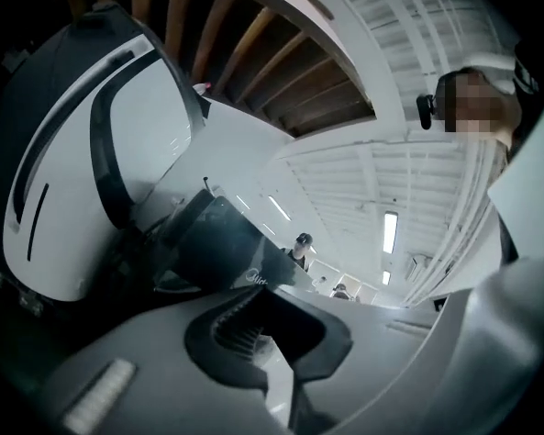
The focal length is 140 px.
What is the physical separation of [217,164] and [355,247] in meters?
4.151

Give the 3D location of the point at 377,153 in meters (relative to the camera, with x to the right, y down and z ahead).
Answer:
(1.370, -0.815, 1.452)

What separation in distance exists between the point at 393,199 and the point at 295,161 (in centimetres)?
187.0

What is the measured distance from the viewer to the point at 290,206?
4.511 metres

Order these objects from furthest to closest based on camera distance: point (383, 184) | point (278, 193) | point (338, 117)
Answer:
point (278, 193)
point (383, 184)
point (338, 117)

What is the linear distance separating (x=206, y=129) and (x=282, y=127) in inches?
41.52

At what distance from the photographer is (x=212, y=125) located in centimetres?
136.5

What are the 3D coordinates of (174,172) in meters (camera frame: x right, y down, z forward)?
(-1.089, -0.513, 1.304)

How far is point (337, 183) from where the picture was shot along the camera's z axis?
2.399 meters

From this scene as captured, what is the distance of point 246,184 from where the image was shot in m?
1.889

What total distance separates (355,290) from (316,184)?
4.955 m

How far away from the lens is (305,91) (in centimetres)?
106.4

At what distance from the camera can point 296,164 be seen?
2.707m

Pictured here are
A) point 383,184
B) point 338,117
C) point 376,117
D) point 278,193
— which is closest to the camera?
point 376,117

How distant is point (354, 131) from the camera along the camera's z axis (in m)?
1.238

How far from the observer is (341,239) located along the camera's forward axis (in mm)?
3970

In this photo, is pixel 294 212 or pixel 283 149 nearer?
pixel 283 149

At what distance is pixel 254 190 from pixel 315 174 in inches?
116.89

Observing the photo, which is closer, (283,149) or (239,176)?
(239,176)

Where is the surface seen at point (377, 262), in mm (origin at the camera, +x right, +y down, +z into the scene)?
(3013, 1270, 3331)

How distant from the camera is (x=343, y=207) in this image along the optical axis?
283.5cm

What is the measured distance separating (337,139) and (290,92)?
2.500 feet

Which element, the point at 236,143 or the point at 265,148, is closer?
the point at 236,143
